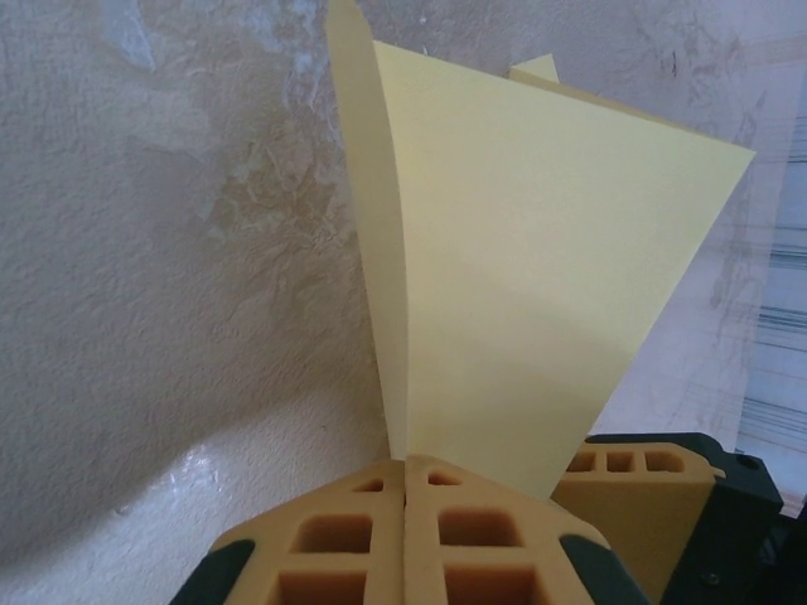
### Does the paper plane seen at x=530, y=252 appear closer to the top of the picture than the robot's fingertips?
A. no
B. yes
B.

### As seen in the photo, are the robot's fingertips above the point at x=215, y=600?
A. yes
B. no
A.

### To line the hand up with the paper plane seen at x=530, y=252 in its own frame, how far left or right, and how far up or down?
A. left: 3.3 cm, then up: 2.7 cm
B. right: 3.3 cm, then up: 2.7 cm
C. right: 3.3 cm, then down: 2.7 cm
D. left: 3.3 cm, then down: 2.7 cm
B.

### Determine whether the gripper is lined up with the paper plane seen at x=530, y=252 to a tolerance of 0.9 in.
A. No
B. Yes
A.

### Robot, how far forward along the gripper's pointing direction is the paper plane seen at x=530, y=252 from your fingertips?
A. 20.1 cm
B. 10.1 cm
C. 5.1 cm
C.

